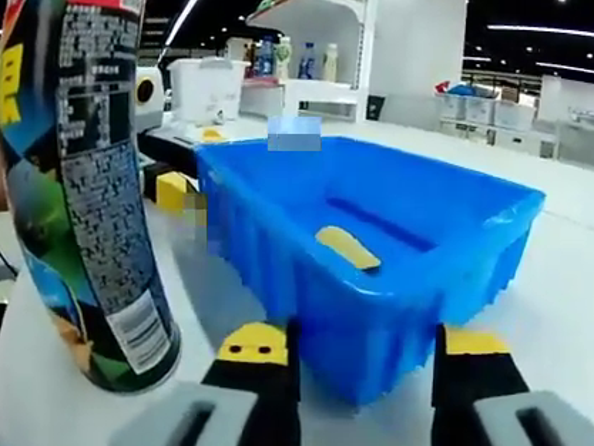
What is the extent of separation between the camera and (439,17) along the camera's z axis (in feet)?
7.941

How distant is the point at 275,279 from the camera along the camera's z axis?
128 mm

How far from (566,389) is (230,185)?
0.205 meters

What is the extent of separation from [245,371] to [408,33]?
3.087 m

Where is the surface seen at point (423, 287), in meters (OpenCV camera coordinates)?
(0.035, 0.019, 0.079)

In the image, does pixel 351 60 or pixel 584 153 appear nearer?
pixel 351 60

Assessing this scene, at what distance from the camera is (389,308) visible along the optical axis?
2.96 inches

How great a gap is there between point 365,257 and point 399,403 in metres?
0.099

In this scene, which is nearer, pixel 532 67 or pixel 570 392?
pixel 570 392

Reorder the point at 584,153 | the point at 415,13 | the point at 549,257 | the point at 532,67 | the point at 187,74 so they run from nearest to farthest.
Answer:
1. the point at 549,257
2. the point at 187,74
3. the point at 584,153
4. the point at 415,13
5. the point at 532,67

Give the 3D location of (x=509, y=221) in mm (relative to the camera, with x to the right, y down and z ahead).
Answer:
(91, 2, 108)

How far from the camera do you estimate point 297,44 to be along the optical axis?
135.4cm

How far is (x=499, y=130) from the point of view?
1922mm

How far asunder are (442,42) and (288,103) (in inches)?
105.02

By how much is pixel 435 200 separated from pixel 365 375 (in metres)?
0.159

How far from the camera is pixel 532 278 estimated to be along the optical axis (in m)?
0.181

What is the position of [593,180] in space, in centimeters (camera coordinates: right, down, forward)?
(74.0, -7.9, 47.8)

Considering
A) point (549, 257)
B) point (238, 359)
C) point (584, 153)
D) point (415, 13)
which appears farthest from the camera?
point (415, 13)

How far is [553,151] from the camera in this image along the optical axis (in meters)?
1.578

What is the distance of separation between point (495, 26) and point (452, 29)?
2096 mm

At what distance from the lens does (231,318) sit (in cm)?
16.9

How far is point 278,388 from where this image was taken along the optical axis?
0.240ft

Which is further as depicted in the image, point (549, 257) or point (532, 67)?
point (532, 67)
